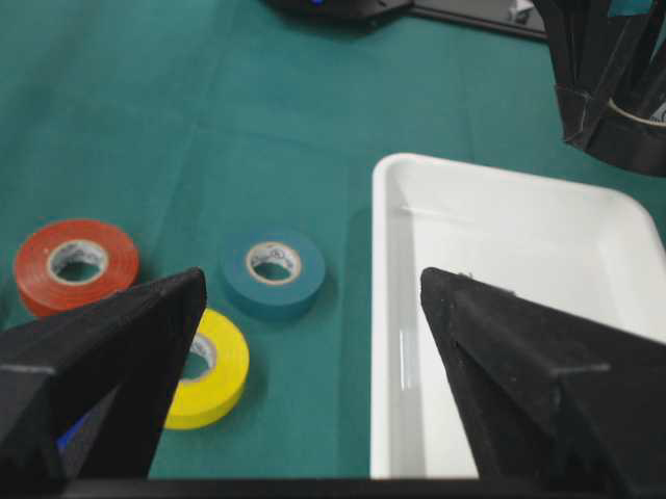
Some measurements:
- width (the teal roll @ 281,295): 67 millimetres
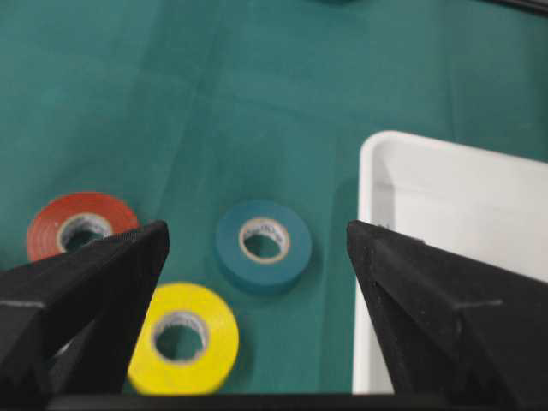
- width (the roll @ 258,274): 68 millimetres
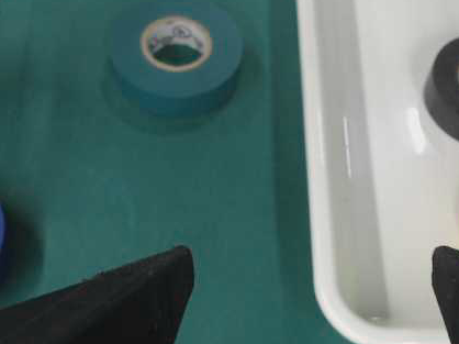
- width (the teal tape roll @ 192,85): 66 millimetres
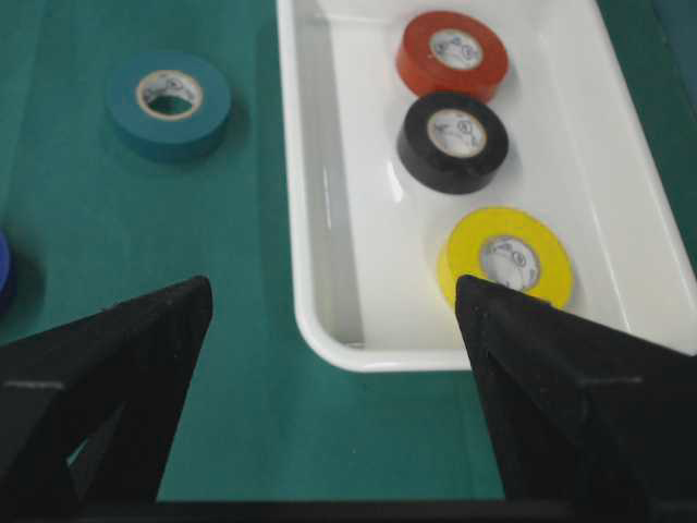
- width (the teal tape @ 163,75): 68 millimetres
